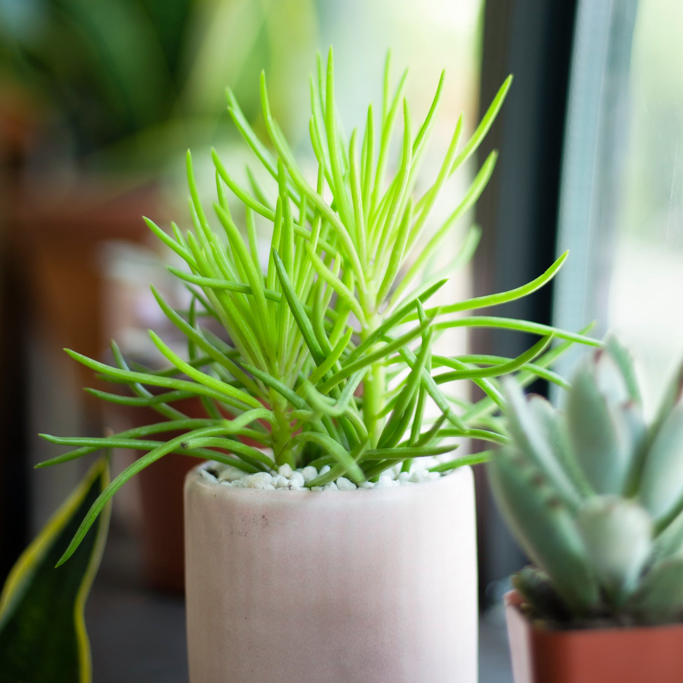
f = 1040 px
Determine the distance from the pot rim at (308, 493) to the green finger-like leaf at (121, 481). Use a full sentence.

Measured in 3D, the distance from the pot rim at (308, 493) to the green finger-like leaf at (121, 481) is 51 millimetres.

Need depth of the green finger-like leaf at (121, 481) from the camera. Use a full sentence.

The green finger-like leaf at (121, 481) is at a depth of 285 millimetres.

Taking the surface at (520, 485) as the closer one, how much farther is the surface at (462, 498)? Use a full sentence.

The camera's distance to the surface at (462, 498) is greater than its distance to the surface at (520, 485) by 73 millimetres.

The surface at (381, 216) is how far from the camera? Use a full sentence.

The camera is separated from the surface at (381, 216) by 318 millimetres.

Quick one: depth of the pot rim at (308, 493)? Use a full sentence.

From the viewpoint of this photo, the pot rim at (308, 493) is 282 millimetres away.

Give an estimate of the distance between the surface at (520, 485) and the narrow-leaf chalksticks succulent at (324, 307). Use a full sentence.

Measured in 3D, the distance from the surface at (520, 485) to the narrow-leaf chalksticks succulent at (324, 307) is 112 millimetres.

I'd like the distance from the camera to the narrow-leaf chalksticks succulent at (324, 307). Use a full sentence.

The photo places the narrow-leaf chalksticks succulent at (324, 307) at a depth of 316 millimetres.

